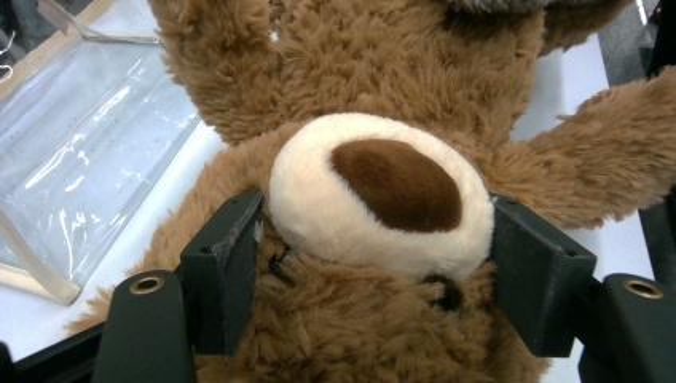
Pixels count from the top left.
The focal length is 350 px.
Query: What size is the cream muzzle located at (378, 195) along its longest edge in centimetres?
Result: around 6.0cm
